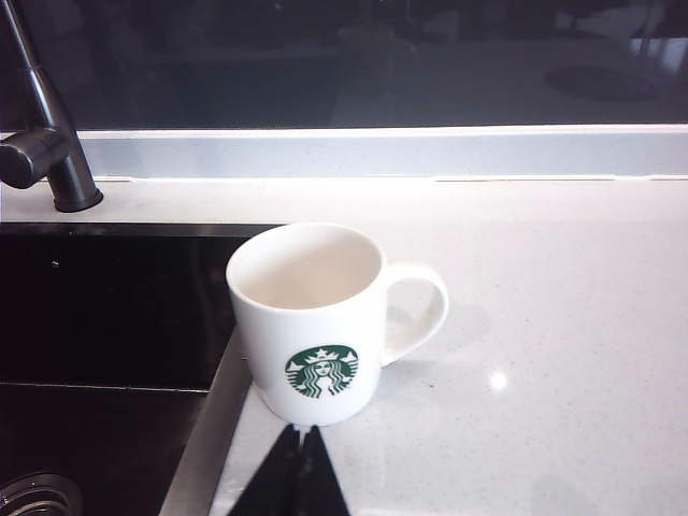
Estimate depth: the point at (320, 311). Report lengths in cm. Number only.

22.9

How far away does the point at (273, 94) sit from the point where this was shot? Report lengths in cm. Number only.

52.8

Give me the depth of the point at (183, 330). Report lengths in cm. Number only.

50.3

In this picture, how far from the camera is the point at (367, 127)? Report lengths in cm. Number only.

54.2

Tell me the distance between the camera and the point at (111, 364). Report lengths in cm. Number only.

53.4

